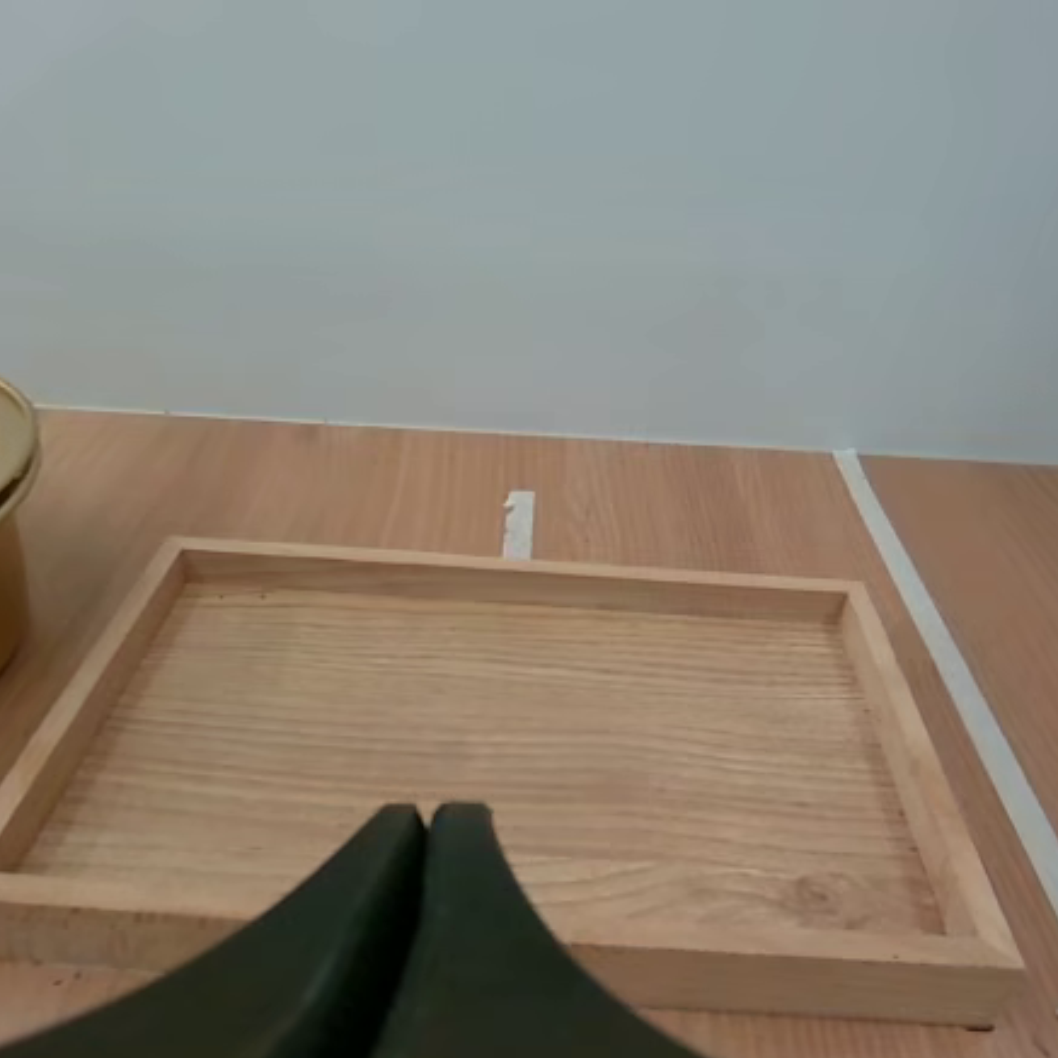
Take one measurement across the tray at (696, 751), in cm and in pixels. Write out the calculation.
Actual size ≈ 26.1 cm
Edges: (30, 745), (955, 808)
Size in pixels = √((955 - 30)² + (808 - 745)²) = 927 px
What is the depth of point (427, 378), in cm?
47.0
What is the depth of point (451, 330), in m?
0.455
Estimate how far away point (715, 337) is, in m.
0.453
